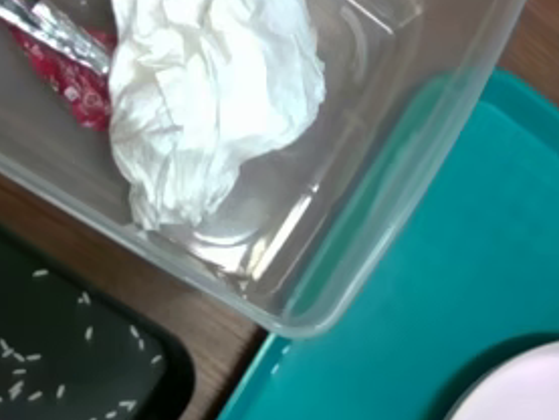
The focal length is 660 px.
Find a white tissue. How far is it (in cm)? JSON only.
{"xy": [218, 67], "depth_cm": 29.5}
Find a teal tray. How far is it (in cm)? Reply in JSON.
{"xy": [545, 251], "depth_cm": 38.5}
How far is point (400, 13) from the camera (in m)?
0.351
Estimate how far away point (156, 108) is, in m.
0.289
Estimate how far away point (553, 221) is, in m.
0.385
